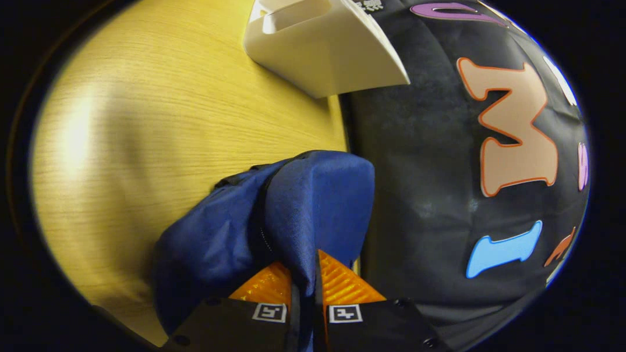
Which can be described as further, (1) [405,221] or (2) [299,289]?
(1) [405,221]

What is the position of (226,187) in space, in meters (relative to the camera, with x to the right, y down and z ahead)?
(-0.059, 0.009, 0.118)

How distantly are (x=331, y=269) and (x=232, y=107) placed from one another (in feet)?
0.57

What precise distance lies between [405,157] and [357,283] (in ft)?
1.31

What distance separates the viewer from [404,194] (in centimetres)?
42.0

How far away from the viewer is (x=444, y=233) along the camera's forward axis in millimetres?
352

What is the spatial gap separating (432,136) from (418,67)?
8.02 inches

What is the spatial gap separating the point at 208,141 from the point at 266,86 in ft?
0.40

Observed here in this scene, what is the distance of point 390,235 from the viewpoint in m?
0.45

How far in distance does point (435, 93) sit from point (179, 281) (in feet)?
1.76

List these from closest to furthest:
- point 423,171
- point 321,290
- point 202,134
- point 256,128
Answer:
point 321,290 < point 202,134 < point 256,128 < point 423,171

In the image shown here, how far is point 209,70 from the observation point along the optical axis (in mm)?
123

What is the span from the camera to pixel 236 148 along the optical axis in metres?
0.16

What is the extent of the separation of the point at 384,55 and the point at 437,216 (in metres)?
0.40

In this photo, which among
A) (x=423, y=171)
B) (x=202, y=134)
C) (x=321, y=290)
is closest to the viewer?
(x=321, y=290)

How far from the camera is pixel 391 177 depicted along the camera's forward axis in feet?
1.44

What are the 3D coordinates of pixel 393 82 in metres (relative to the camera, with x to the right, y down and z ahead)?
(0.142, -0.187, 0.264)

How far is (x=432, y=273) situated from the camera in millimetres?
364

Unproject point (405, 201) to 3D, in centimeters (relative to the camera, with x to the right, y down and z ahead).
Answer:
(23.2, 7.3, 41.9)

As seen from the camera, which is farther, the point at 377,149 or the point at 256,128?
the point at 377,149

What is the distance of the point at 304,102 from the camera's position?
0.30m

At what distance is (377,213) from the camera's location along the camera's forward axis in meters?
0.48

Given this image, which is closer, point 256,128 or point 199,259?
point 199,259
